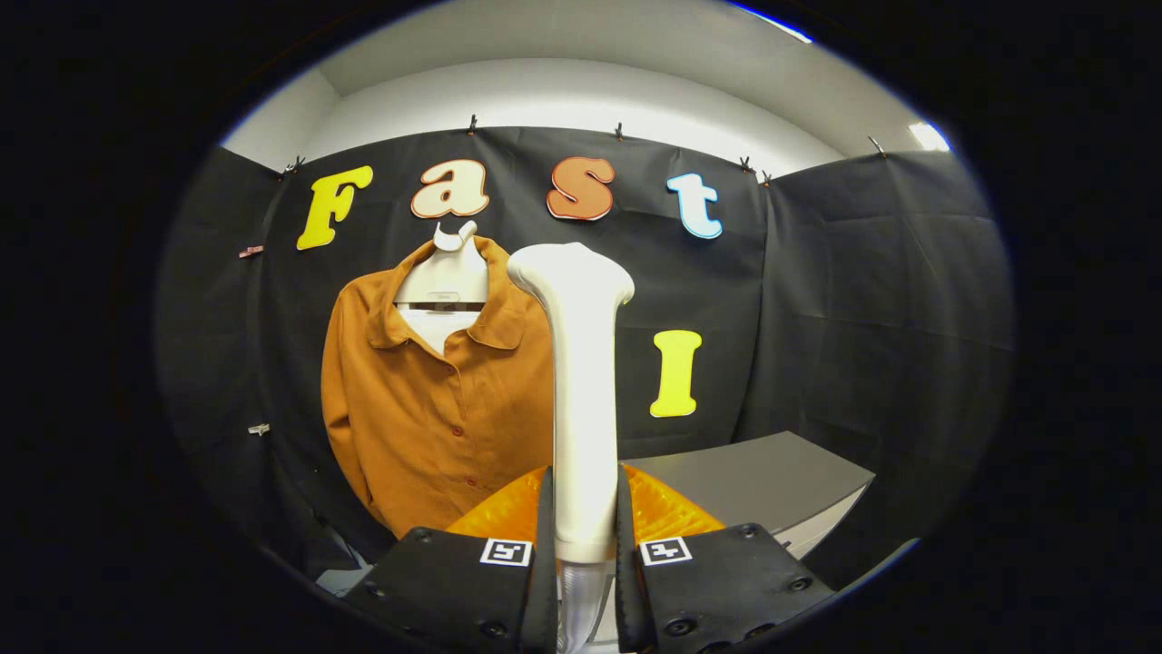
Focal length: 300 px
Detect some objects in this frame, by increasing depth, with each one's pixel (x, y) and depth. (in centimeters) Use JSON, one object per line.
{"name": "brown button-up shirt", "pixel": [421, 436], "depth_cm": 35.6}
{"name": "white clothes hanger", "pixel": [456, 272], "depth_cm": 37.8}
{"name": "yellow letter", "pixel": [456, 187], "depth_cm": 69.6}
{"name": "yellow letter", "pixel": [677, 347], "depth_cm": 88.5}

